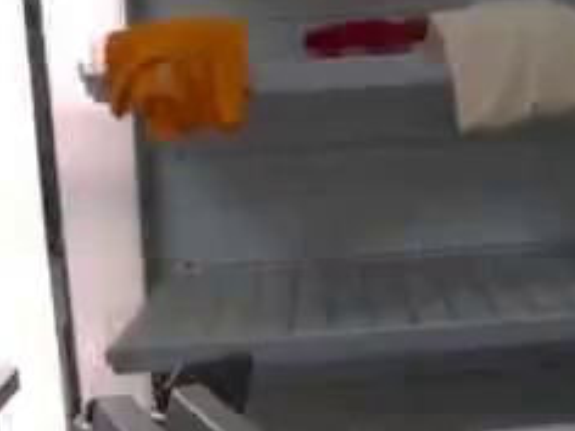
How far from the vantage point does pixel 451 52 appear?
1.015 meters

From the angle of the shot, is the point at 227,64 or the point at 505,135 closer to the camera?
the point at 227,64

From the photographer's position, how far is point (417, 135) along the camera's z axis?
1.401 m

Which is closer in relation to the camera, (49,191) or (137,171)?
(49,191)

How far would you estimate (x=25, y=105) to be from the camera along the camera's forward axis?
1.683m

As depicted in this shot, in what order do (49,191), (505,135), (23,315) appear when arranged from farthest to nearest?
(23,315)
(505,135)
(49,191)

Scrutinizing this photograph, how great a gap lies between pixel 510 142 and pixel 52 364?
104.2cm

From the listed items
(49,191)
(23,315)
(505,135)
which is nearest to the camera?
(49,191)

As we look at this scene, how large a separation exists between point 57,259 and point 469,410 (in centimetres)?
82.2

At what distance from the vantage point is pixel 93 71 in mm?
1070

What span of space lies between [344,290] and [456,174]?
0.319 m

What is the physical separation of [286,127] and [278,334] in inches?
17.16

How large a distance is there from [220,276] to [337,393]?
30.2 centimetres

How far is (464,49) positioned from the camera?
101.4 centimetres

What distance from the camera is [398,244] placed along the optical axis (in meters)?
1.439

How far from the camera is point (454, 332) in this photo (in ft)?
3.553

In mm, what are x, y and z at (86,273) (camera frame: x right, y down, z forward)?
(-370, 107, 1554)

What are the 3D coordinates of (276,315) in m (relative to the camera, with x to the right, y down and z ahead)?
(-0.012, 0.142, 1.178)

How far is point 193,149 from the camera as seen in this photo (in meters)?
1.418

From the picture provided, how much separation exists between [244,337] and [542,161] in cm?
64.7

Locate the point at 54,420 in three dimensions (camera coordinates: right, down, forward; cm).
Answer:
(-47.1, 41.7, 172.8)

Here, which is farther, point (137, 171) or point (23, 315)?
point (23, 315)

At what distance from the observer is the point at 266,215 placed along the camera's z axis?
1.431 metres
